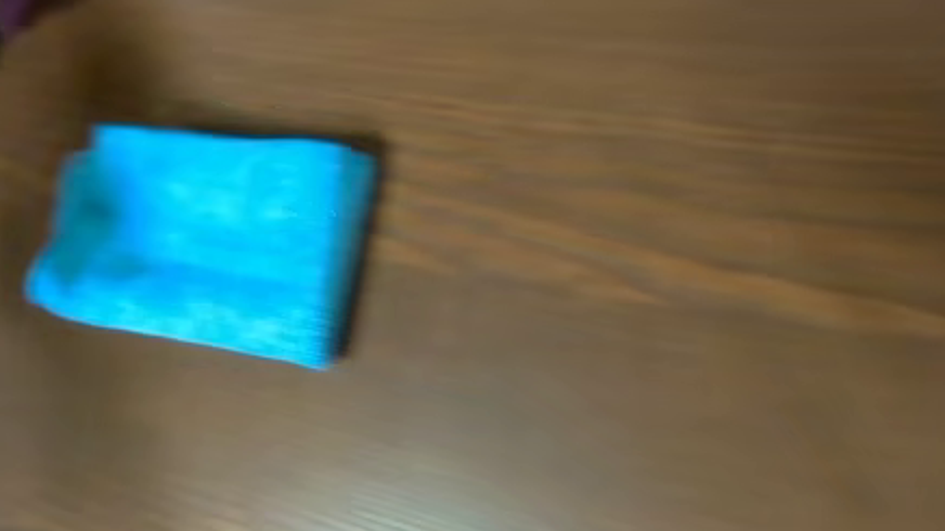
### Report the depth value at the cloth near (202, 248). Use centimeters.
34.7cm.

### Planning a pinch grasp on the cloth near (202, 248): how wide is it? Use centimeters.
10.2cm.

